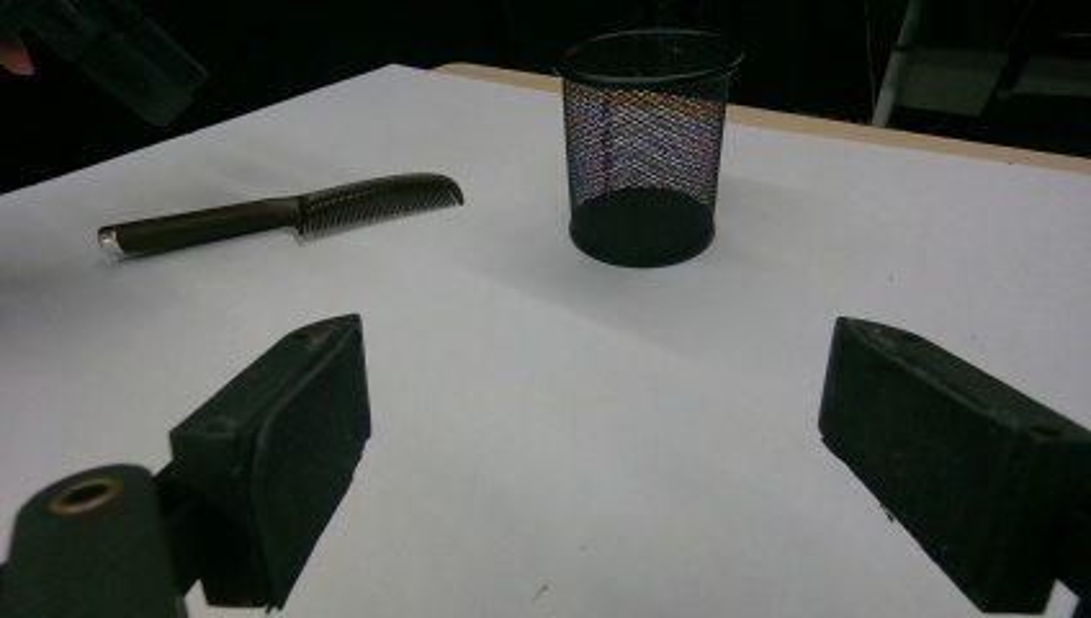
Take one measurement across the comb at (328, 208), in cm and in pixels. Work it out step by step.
Physical size ≈ 21.7 cm
Edges: (103, 249), (457, 186)
Size in the image = √((457 − 103)² + (249 − 186)²) = 360 px
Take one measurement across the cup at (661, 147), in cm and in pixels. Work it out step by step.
Physical size ≈ 7.6 cm
Edges: (566, 155), (722, 143)
Size in the image = √((722 − 566)² + (155 − 143)²) = 156 px
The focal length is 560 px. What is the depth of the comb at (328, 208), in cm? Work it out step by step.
Distance from the camera = focal length × physical size ÷ size in the image = 560 × 21.7 ÷ 360 = 33.8 cm
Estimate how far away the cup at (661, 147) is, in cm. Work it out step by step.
Distance from the camera = focal length × physical size ÷ size in the image = 560 × 7.6 ÷ 156 = 27.3 cm
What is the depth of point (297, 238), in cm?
34.9
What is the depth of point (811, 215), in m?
0.33
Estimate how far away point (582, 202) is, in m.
0.29
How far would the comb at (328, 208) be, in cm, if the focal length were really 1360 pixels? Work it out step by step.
Distance from the camera = focal length × physical size ÷ size in the image = 1360 × 21.7 ÷ 360 = 82.0 cm
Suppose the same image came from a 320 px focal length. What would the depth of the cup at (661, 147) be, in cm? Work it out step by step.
Distance from the camera = focal length × physical size ÷ size in the image = 320 × 7.6 ÷ 156 = 15.6 cm
